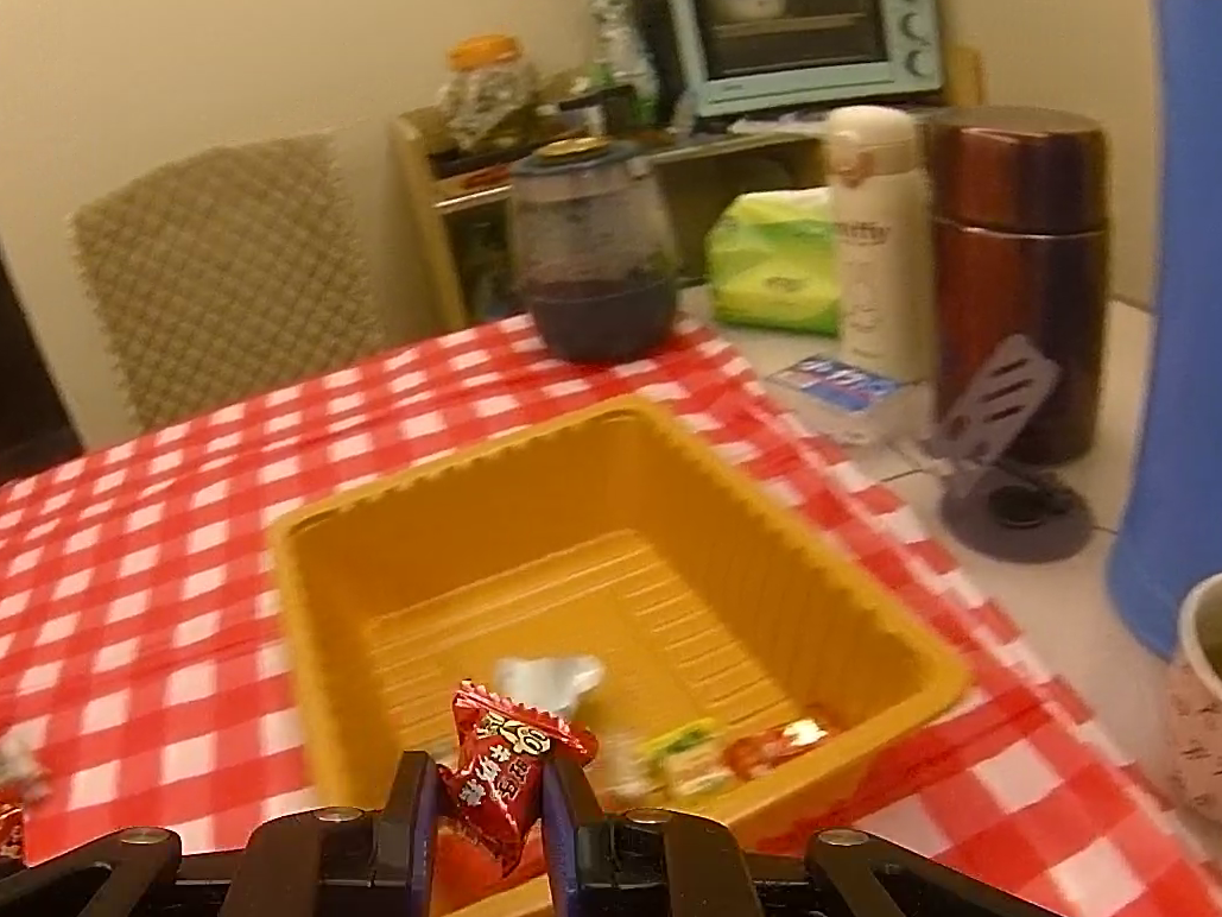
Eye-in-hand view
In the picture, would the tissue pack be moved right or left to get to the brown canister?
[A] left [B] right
B
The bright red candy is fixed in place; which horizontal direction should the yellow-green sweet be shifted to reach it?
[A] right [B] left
B
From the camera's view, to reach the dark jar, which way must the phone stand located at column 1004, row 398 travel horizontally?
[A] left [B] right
A
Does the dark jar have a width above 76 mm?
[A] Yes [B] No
A
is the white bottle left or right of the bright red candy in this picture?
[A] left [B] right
B
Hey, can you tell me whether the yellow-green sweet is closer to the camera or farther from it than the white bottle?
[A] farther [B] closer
B
